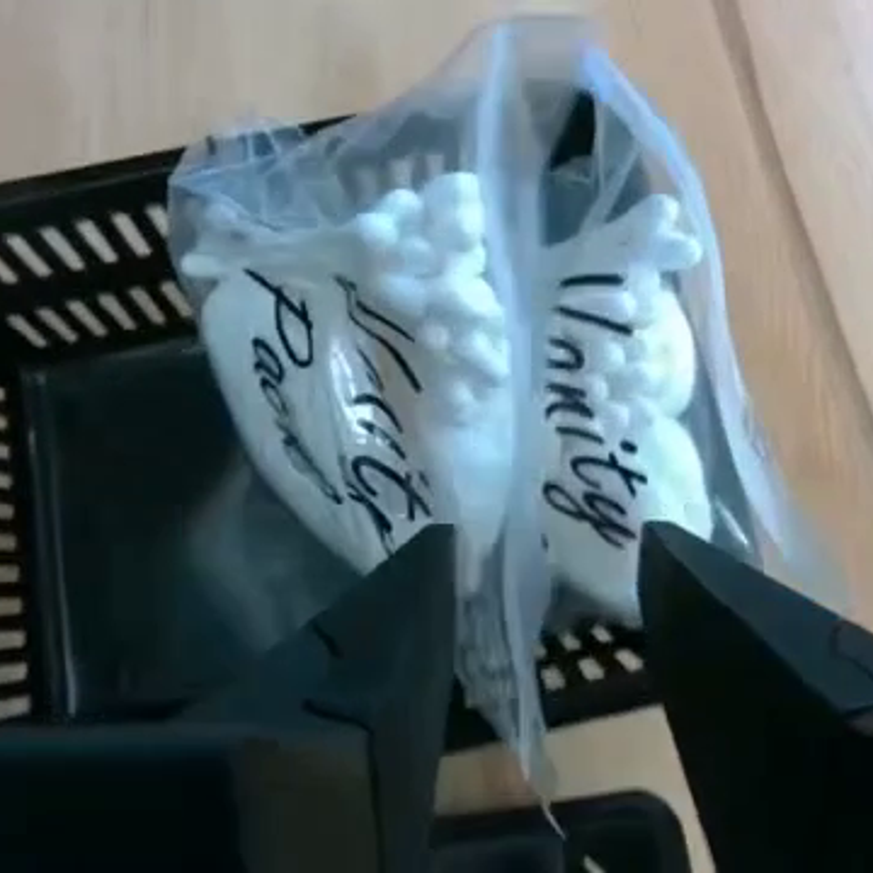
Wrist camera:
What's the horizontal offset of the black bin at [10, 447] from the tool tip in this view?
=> That's 11.9 centimetres left.
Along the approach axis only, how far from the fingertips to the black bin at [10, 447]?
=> I'd say 6.9 centimetres.
